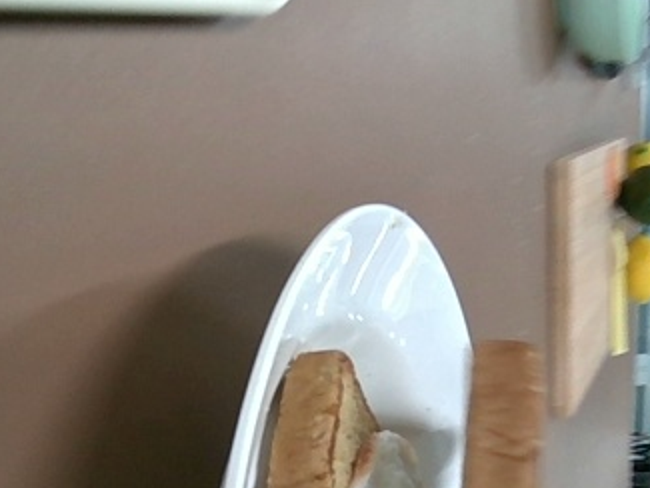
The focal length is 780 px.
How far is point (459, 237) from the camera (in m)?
0.463
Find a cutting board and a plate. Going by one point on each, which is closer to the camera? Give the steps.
Cutting board: at (581, 179), depth ≈ 72.1 cm
Plate: at (369, 293), depth ≈ 23.3 cm
Compare the depths: 23.3 < 72.1
Closer: plate
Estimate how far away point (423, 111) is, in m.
0.399
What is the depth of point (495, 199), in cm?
52.2
